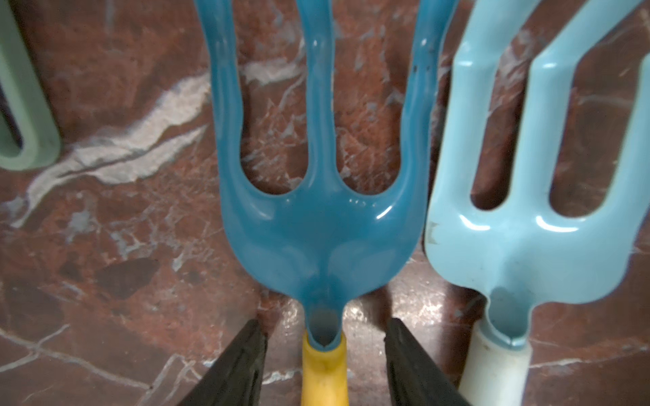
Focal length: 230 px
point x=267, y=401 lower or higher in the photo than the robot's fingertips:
lower
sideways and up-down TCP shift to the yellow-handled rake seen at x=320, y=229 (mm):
left: 1; up: 46
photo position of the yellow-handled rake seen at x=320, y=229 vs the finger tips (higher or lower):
higher
